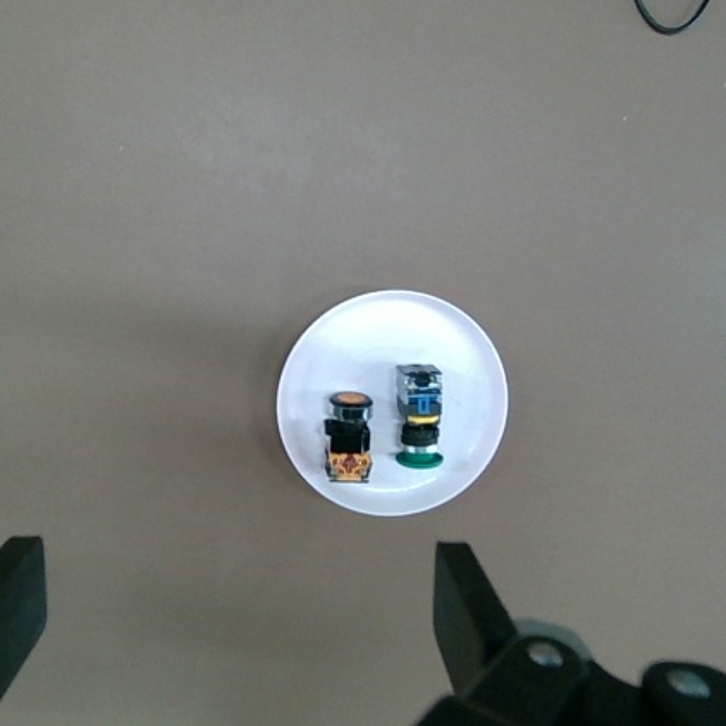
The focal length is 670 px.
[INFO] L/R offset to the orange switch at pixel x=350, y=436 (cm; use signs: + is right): 6.1
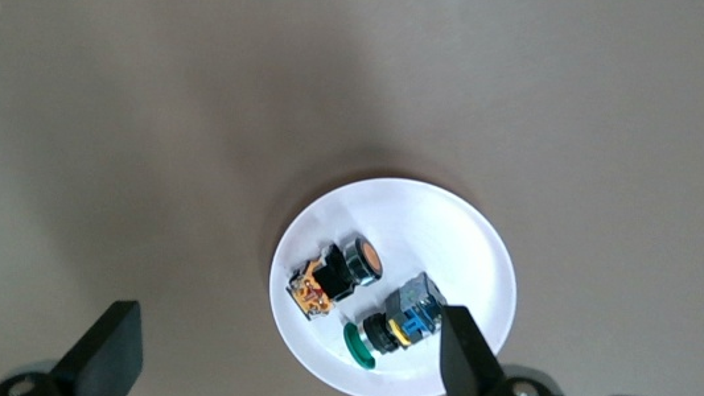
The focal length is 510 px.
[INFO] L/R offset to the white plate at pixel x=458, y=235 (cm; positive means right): 10.9
